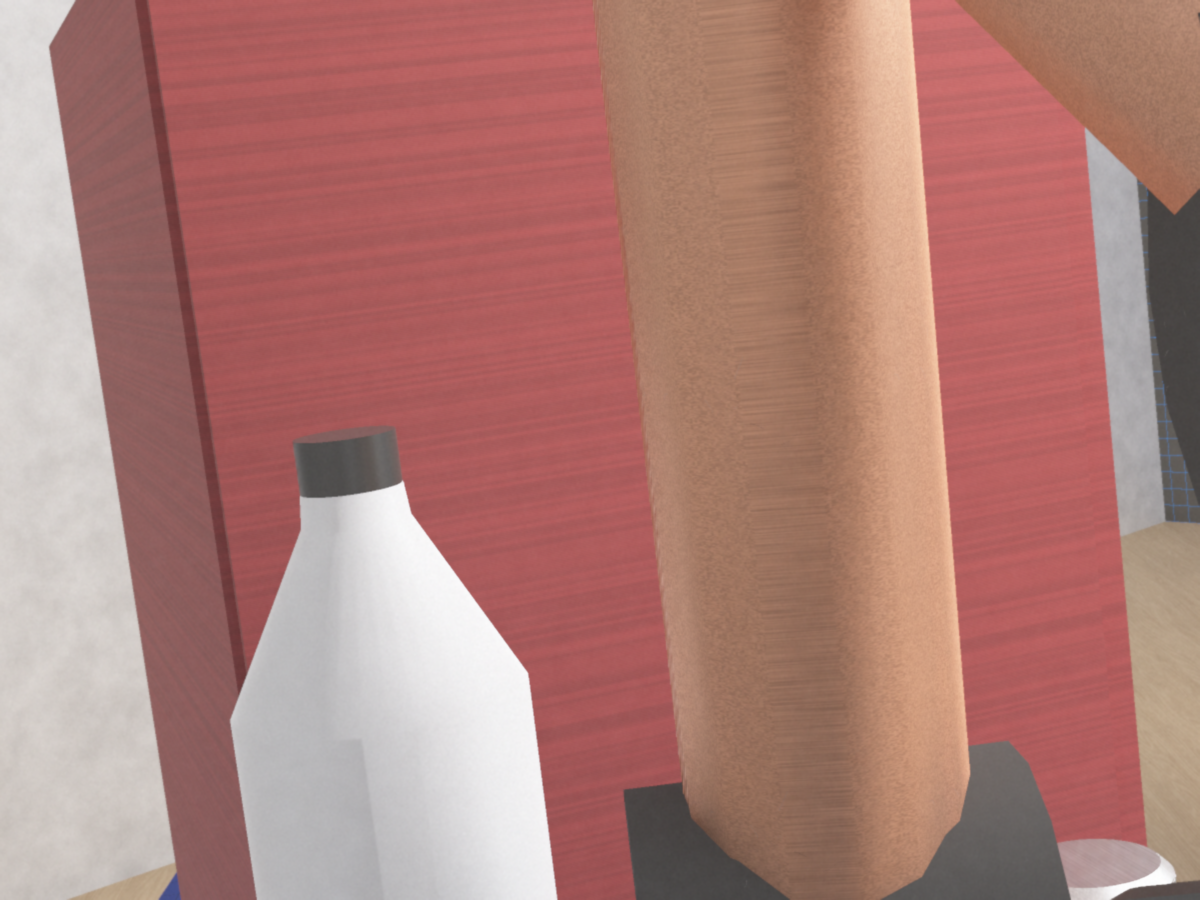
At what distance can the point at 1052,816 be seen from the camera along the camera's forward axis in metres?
0.717

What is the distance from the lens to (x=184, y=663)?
76.1 centimetres

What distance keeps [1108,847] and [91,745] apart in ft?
8.429

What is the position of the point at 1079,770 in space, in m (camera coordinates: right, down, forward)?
(0.179, 0.119, 0.720)

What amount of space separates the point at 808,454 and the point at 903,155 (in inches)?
2.80

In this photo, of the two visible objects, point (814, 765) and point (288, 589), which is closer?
point (814, 765)

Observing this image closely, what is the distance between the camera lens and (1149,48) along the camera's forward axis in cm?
32.0

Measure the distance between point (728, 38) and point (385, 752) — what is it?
8.69 inches

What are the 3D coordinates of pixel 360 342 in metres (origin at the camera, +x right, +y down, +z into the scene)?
(-0.076, -0.034, 0.615)

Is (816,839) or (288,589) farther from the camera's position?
(288,589)

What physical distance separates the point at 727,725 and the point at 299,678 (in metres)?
0.136

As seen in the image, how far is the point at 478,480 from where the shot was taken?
632mm

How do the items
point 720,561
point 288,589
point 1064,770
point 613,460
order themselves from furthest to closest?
point 1064,770 > point 613,460 > point 288,589 > point 720,561

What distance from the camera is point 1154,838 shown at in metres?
2.687

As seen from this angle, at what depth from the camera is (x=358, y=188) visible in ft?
2.005

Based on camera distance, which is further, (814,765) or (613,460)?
(613,460)

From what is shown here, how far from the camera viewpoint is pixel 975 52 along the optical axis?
0.680 m

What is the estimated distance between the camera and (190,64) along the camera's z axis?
0.591 metres

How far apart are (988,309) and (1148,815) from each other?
2.263m

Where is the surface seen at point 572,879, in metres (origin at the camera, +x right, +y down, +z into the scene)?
(-0.009, 0.146, 0.655)

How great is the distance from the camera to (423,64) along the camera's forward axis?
61.5 cm

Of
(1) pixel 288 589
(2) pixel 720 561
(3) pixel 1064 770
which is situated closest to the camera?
(2) pixel 720 561

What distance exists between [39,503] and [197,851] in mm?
2218
